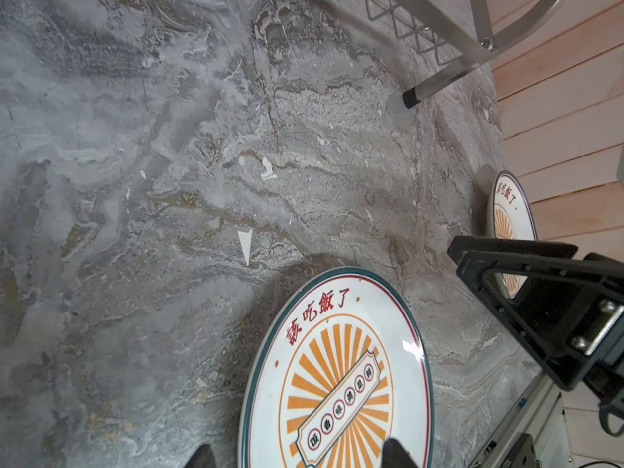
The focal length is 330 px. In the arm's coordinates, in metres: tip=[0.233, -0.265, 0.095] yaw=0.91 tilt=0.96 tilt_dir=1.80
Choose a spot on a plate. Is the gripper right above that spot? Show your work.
Plate: at (339, 393)
Spot straight below the gripper: (183, 414)
Error right in the image ≈ 0.103 m
Error up in the image ≈ 0.000 m
Image right, in the arm's axes = (cos(yaw), sin(yaw)) = (cos(0.91), sin(0.91)) = (0.614, 0.790)
Image up, in the arm's axes = (-sin(yaw), cos(yaw)) = (-0.790, 0.614)
Move = error right × image right + error up × image up = 0.103 × (0.614, 0.790) + 0.000 × (-0.790, 0.614) = (0.063, 0.081) m
Goal = tip + move = (0.233, -0.265) + (0.063, 0.081) = (0.296, -0.184) m
Distance to move = √(0.063² + 0.081²) = 0.103 m
Lined up (within 0.02 m)? 0.103 ≥ 0.02, so no
